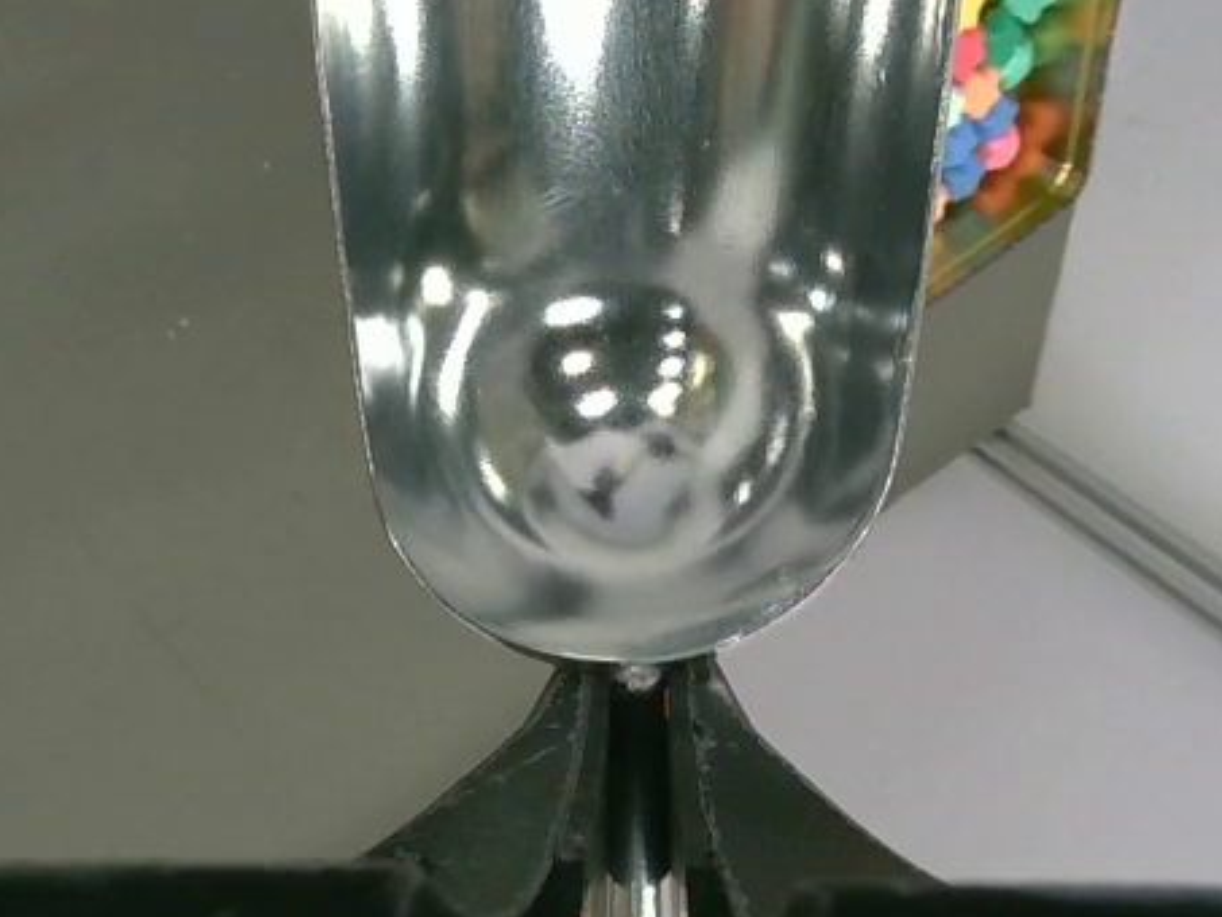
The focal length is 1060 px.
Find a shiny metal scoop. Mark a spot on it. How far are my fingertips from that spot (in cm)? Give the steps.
Where the fingertips would meet: at (647, 665), depth ≈ 14.9 cm
Shiny metal scoop: at (635, 95), depth ≈ 10.5 cm
Ahead = object depth - fingertip depth = 10.5 - 14.9 = -4.4 cm
Right of the fingertips ≈ 0.0 cm
Down from the fingertips ≈ -6.3 cm
Straight-line distance = √(ahead² + right² + down²) = √((-4.4)² + 0.0² + (-6.3)²) = 7.7 cm
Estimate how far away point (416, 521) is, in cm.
11.6
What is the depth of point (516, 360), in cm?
11.3
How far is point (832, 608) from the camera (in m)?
0.688
